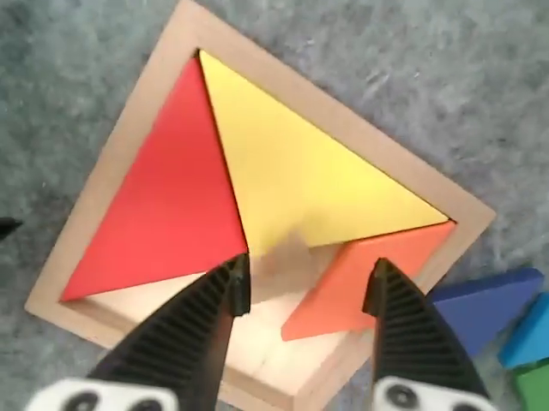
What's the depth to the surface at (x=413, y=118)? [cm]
Roughly 13.3 cm
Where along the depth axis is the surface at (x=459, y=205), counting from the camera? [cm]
Roughly 13.5 cm
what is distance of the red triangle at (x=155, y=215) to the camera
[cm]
Roughly 13.3 cm
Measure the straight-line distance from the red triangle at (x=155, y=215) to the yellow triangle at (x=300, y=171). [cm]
Roughly 5.2 cm
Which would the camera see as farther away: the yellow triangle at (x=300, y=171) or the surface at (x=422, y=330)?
The yellow triangle at (x=300, y=171)
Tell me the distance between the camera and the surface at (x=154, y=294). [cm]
Roughly 15.0 cm
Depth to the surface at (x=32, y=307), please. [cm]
Roughly 14.4 cm
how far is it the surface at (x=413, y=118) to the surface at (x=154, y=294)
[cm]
Roughly 11.4 cm
